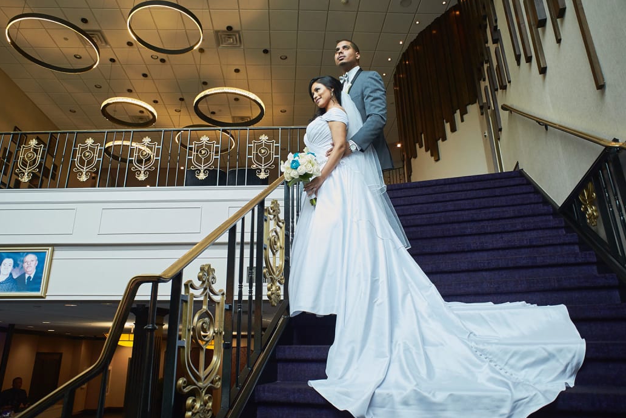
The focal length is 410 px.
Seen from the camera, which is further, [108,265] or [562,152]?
[108,265]

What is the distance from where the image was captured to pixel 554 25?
3544mm

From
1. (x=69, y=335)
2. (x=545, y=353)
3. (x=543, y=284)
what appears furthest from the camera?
(x=69, y=335)

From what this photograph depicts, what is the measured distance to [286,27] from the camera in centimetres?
923

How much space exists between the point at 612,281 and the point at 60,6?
10387mm

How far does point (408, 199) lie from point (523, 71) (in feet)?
6.31

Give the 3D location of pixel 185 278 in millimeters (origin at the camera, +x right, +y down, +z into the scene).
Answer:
(-1746, 953, 5621)

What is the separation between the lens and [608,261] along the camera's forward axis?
2816mm

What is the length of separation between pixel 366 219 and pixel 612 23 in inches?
78.6

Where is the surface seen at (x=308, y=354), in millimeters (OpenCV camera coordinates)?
(-24, 762, 2182)

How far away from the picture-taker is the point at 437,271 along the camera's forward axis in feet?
10.1

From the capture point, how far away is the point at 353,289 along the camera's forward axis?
212 cm

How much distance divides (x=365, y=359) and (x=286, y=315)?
0.82 m

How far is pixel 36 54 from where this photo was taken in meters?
9.48

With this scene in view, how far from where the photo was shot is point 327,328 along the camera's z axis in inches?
98.4

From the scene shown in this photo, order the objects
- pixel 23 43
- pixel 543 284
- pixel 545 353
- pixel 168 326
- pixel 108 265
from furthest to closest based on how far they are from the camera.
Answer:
pixel 23 43 → pixel 108 265 → pixel 543 284 → pixel 545 353 → pixel 168 326

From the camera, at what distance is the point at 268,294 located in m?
2.66

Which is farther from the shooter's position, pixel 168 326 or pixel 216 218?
pixel 216 218

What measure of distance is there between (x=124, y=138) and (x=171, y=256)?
33.0ft

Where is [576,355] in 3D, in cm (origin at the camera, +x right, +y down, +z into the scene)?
(115, 64, 185)

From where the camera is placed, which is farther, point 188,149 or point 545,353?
point 188,149

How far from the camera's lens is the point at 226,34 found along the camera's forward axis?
9357 mm

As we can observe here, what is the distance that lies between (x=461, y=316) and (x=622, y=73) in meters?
1.81
